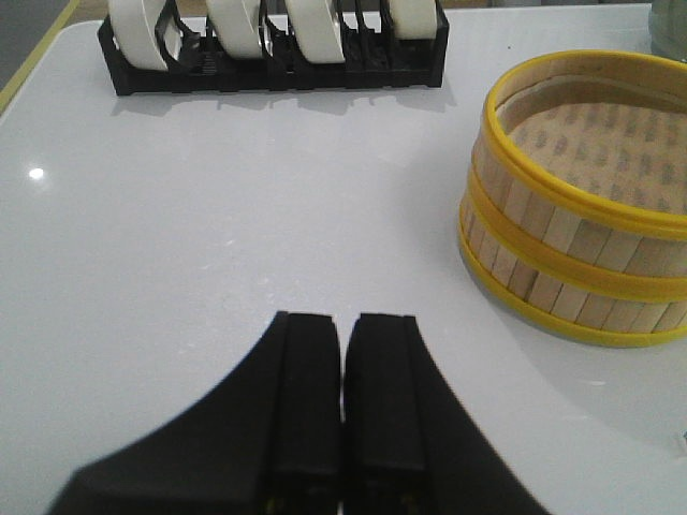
The real-world distance between the point at (427, 85) and the point at (464, 179) is approximately eighteen centimetres.
Relative to the camera, the point at (252, 205) sits at a depth of fifty-one centimetres.
The range from the camera to the point at (464, 179) is fifty-four centimetres.
From where the picture was taken, the point at (320, 371) is about nine centimetres away.
The distance from the camera to the point at (633, 477) is thirty-three centimetres.
The distance from the camera to the point at (648, 35) is seventy-seven centimetres.
The estimated depth of the point at (427, 85) from the camera is sixty-six centimetres.
The point at (202, 352) has a depth from the camera of thirty-nine centimetres.
